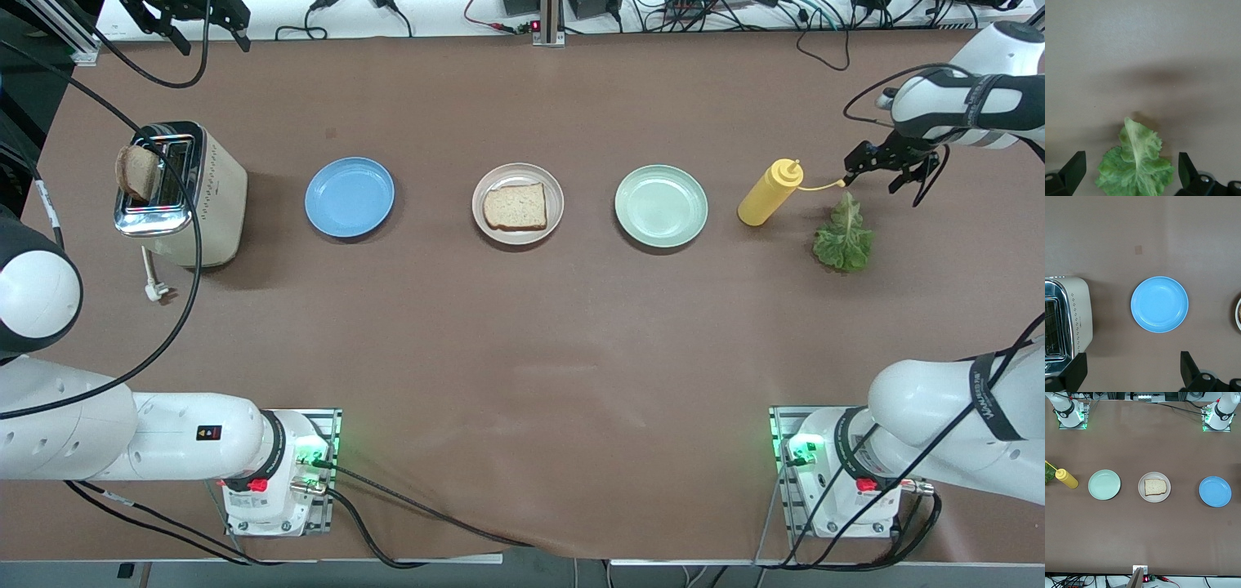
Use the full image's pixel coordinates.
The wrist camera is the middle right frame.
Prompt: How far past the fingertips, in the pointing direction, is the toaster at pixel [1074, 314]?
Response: 23.9 cm.

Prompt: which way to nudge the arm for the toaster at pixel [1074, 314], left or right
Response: From what I can see, left.

